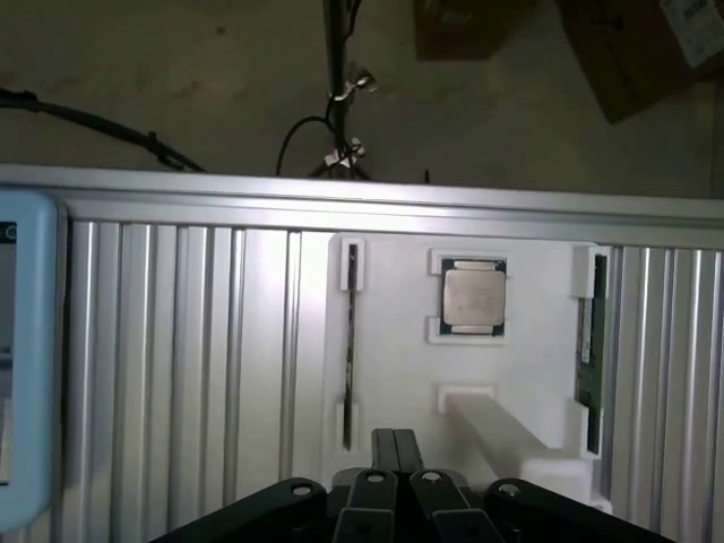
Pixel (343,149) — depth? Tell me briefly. Close to 0.729 m.
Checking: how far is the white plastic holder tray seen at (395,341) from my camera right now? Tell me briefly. I'd estimate 0.310 m.
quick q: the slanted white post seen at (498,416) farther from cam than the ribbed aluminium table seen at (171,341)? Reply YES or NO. NO.
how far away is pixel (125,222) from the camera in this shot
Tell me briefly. Around 0.309 m.
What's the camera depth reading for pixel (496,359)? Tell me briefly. Maybe 0.312 m.
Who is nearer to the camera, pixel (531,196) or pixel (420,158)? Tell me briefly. Closer: pixel (531,196)
